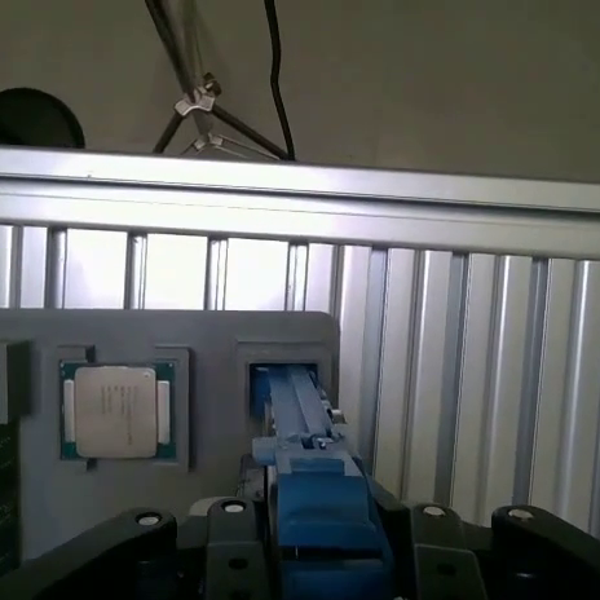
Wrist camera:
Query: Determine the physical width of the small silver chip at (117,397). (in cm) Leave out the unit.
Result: 3.7
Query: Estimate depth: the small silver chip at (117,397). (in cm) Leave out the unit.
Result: 23.1
